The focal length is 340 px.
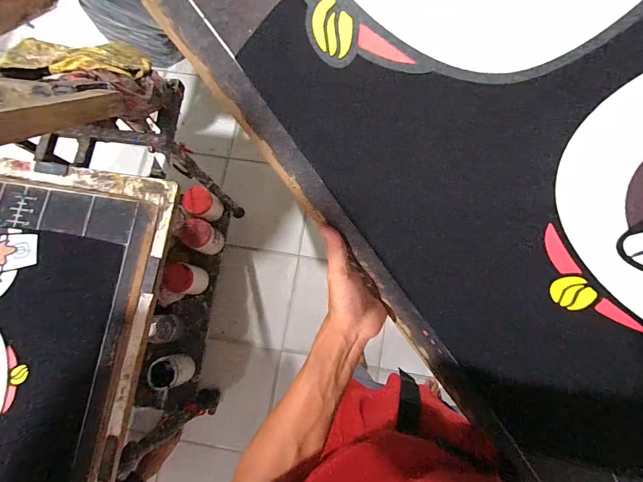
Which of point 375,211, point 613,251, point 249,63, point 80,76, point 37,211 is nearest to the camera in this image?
point 613,251

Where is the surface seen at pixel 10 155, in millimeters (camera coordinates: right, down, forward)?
(-774, -213, 853)

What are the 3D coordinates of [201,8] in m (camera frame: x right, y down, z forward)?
(-0.094, -0.183, 0.270)

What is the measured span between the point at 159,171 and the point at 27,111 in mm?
392

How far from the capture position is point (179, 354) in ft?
3.946

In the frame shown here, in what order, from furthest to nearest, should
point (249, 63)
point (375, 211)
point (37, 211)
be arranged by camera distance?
1. point (37, 211)
2. point (375, 211)
3. point (249, 63)

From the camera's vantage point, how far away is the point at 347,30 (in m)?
0.232

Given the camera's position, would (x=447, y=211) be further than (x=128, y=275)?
No

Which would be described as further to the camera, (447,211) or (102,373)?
(102,373)

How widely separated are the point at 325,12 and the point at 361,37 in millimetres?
30

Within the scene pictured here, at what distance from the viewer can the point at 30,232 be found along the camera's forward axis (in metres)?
0.747

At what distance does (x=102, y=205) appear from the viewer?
2.518 ft

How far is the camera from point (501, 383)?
408 mm

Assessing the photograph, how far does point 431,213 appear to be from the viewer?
31.0 cm

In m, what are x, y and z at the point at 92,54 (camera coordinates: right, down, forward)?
(-0.467, -0.380, 0.698)

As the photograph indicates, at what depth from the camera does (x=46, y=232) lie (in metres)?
0.761

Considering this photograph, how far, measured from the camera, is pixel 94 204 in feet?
2.492

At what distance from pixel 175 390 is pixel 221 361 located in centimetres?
18.7

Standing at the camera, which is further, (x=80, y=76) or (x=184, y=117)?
(x=184, y=117)

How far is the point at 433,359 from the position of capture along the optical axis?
1.416ft

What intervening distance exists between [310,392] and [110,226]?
2.055ft

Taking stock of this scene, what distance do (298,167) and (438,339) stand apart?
0.258 m

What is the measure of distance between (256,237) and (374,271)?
129.1 centimetres
